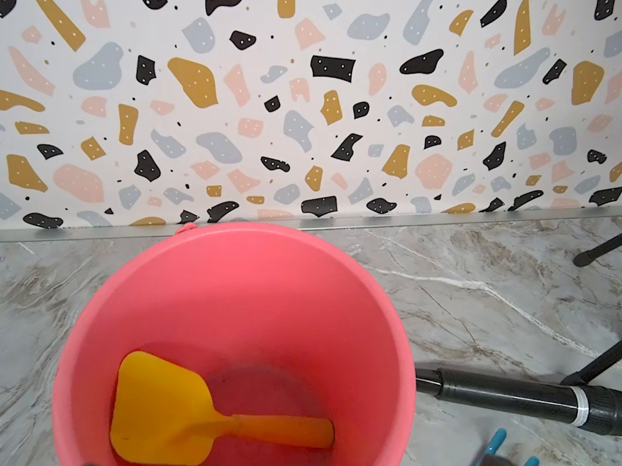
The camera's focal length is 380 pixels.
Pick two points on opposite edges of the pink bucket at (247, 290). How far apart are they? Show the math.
Physical size ~ 19.6 cm
Edges: (52, 405), (415, 405)
Size in pixels = 415 - 52 = 363 px
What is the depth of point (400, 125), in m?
0.499
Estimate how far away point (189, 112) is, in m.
0.449
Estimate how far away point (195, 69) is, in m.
0.417
